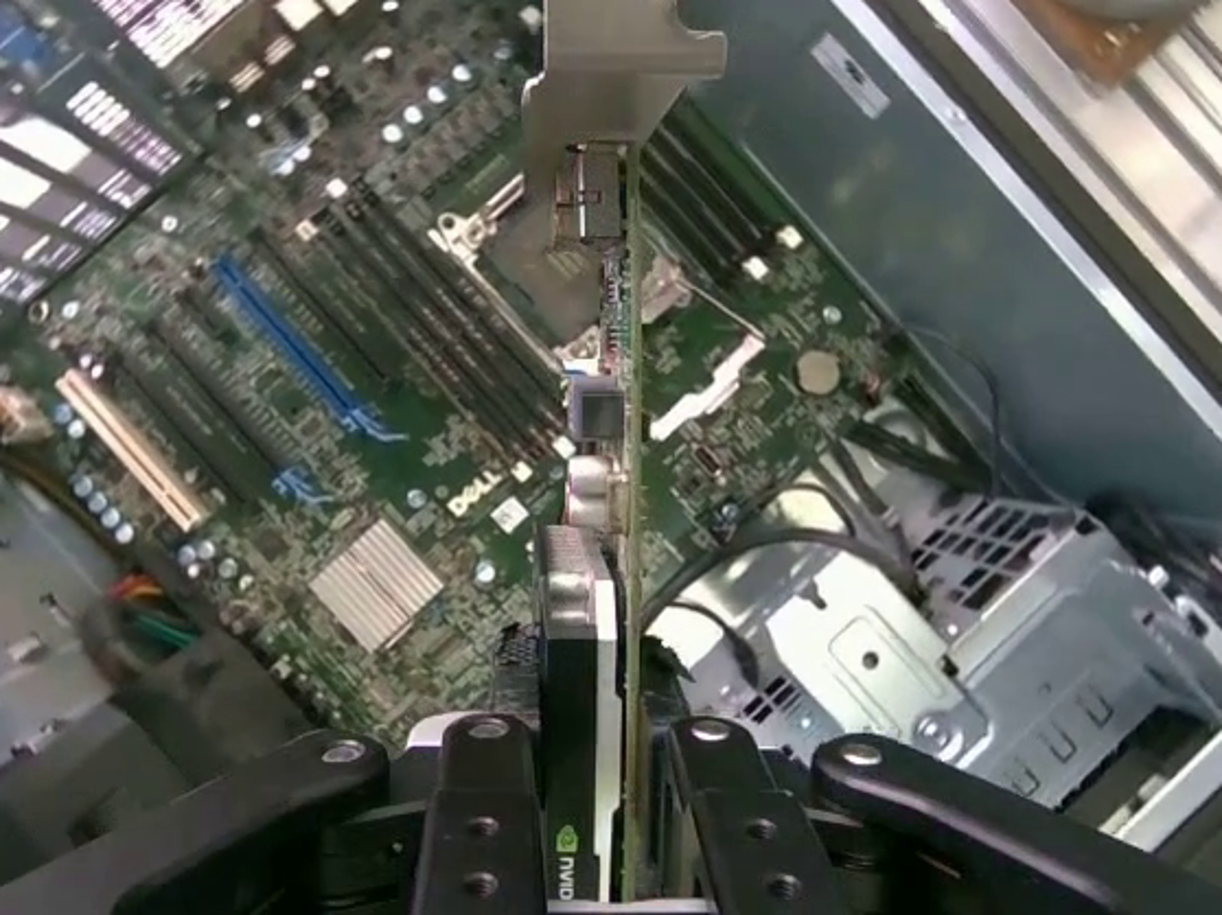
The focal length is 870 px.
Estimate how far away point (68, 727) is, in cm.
25.2
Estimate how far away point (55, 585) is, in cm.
33.1
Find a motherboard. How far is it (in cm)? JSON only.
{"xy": [353, 375], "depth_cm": 38.3}
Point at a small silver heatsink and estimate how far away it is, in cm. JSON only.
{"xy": [377, 578], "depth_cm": 37.6}
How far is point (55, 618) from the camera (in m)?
0.317
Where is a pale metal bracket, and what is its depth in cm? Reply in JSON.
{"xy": [625, 31], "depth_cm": 11.9}
